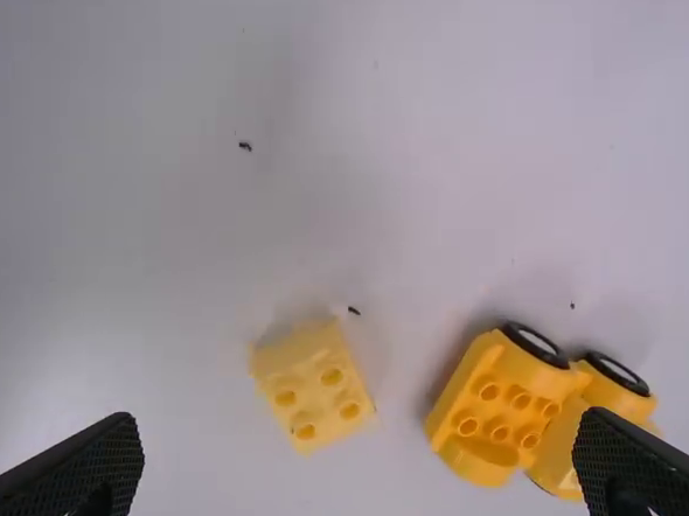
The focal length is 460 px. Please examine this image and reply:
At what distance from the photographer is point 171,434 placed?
0.17m

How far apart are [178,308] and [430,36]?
0.384ft

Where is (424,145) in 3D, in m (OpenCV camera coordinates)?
(0.026, -0.037, 0.149)

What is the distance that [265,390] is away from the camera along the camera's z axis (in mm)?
142

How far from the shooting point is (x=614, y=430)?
0.259 ft

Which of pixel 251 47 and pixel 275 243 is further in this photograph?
pixel 275 243

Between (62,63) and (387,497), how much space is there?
0.20 metres

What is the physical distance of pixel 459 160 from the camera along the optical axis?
0.15 meters

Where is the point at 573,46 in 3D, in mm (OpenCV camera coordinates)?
(75, -69, 147)

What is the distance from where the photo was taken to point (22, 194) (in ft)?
0.43

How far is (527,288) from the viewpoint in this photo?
0.585 feet

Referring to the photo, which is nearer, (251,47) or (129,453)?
(129,453)

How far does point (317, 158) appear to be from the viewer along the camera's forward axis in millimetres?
143

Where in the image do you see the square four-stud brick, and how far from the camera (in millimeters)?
[315, 387], 147 millimeters

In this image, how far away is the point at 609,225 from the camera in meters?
0.17

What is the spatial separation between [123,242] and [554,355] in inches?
5.97

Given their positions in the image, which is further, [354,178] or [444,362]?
[444,362]

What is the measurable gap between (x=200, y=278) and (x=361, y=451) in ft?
0.33
